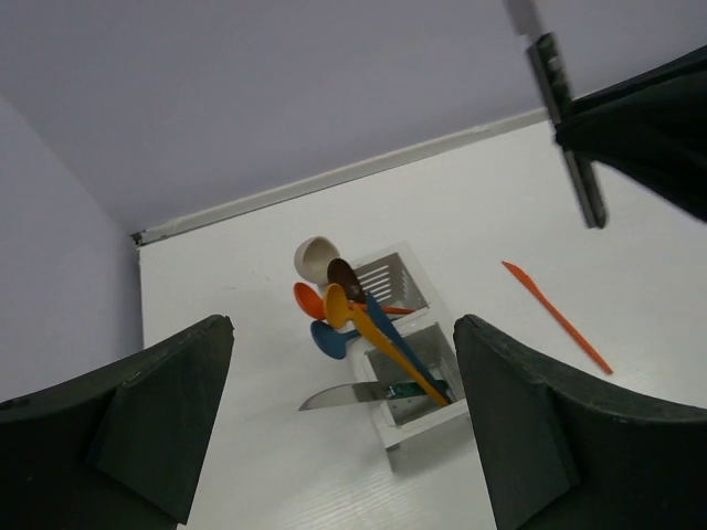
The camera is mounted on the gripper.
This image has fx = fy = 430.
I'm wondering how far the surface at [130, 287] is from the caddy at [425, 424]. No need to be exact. 52 cm
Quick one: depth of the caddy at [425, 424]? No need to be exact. 36 cm
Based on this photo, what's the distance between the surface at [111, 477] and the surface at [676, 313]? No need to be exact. 63 cm
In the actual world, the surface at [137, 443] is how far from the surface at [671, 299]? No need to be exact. 63 cm
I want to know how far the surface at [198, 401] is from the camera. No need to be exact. 12 cm
